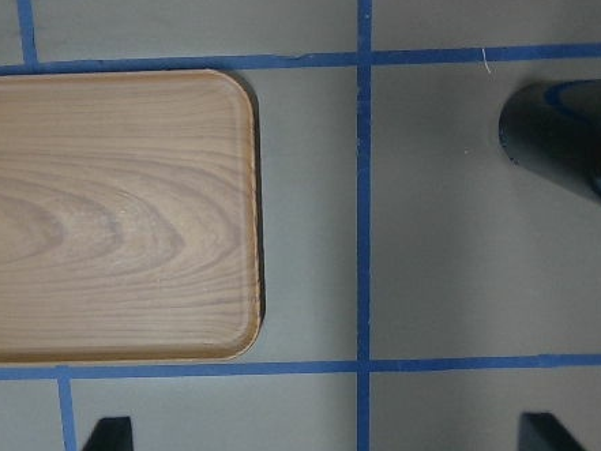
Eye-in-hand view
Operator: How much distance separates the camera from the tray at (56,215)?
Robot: 47.5 centimeters
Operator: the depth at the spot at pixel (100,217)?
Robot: 47.6 centimeters
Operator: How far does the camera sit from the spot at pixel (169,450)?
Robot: 52.8 centimeters
